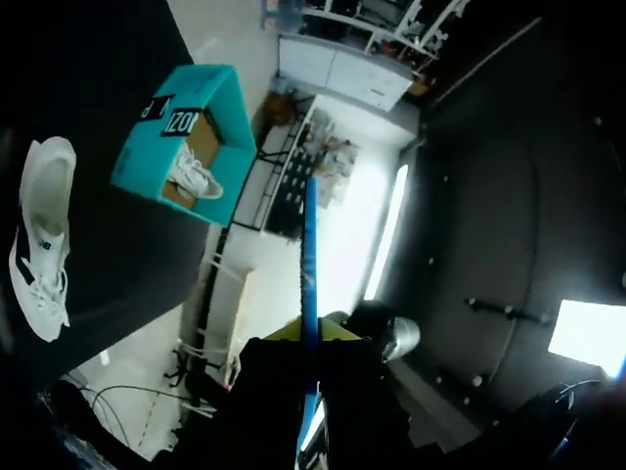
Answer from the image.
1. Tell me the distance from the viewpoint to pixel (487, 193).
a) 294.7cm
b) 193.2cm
b
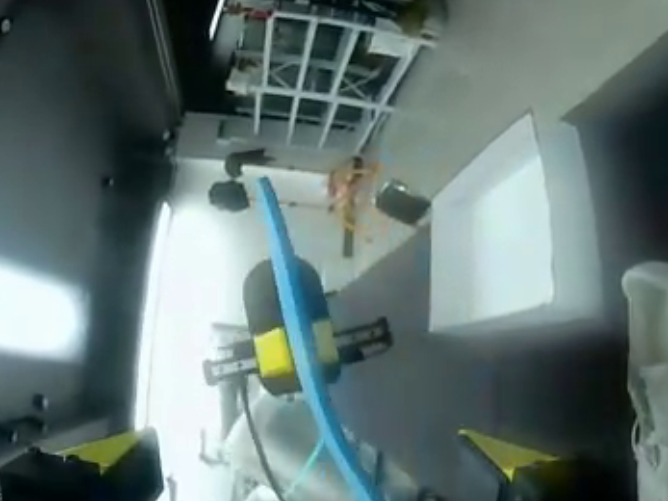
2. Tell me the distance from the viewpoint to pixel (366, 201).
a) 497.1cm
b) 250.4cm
a
